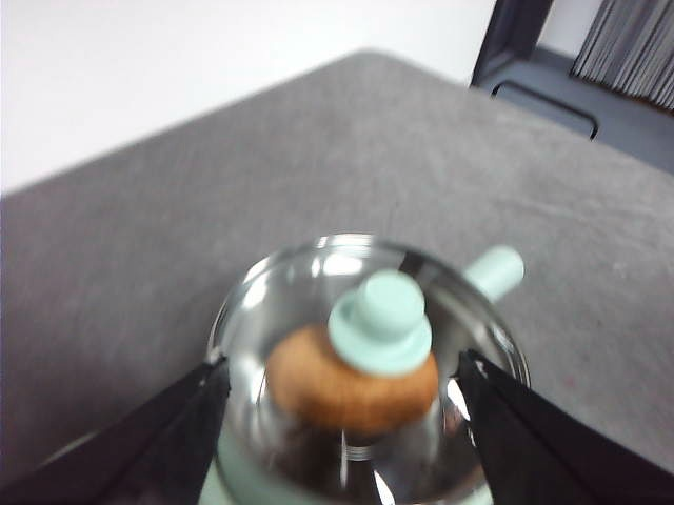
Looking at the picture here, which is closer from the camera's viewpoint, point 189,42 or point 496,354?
point 496,354

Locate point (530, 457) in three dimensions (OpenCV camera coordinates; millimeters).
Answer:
(32, 36, 84)

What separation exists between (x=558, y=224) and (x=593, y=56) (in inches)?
109.69

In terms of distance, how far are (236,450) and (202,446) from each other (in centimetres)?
11.0

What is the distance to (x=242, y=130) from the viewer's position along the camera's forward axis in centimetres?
61.9

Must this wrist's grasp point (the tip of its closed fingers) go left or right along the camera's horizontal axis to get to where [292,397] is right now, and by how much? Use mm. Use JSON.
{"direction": "left", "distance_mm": 27}

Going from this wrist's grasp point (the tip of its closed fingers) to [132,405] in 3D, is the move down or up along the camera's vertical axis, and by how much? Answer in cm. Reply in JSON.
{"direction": "down", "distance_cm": 8.1}

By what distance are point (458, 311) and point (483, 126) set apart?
517mm

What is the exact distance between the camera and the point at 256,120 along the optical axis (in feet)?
2.108

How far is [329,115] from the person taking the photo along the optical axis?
67.9 centimetres

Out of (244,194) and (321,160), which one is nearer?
(244,194)

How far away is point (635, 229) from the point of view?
0.594 meters

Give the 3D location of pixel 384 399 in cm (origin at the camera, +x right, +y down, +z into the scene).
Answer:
(1.9, 7.0, 22.9)

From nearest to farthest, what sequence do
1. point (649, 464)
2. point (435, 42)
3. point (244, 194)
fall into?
1. point (649, 464)
2. point (244, 194)
3. point (435, 42)

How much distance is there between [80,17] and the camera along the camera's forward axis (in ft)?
1.487

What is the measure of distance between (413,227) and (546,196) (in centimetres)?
20.5

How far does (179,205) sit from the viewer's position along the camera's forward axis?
19.75 inches

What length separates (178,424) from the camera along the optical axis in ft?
0.303

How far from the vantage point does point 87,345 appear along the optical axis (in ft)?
1.227

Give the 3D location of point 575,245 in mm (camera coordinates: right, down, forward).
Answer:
(266, -8, 555)

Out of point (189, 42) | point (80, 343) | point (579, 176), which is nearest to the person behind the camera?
point (80, 343)

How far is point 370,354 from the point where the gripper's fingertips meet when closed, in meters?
0.095

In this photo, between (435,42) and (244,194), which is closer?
(244,194)

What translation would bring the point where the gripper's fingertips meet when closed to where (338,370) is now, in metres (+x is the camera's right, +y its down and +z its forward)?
(-0.004, 0.028, 0.108)

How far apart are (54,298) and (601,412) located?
1.532 feet

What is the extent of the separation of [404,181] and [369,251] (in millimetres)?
320

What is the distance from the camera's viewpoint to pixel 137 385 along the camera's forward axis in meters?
0.358
